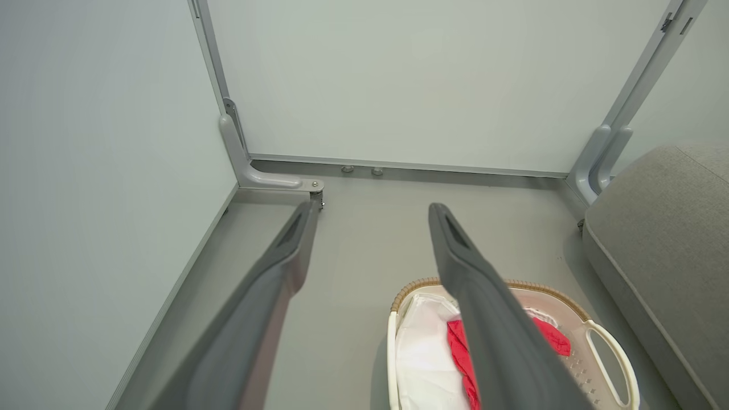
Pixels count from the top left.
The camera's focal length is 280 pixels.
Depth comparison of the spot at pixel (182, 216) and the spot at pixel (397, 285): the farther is the spot at pixel (397, 285).
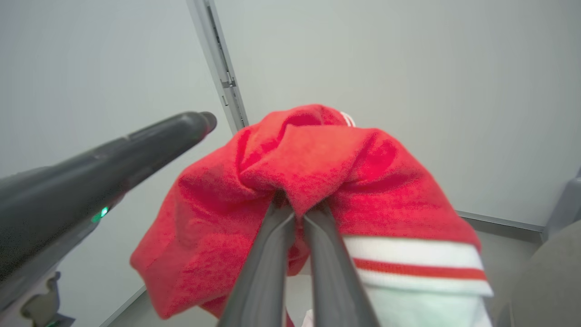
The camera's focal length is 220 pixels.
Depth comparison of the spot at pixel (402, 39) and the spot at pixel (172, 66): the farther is the spot at pixel (172, 66).
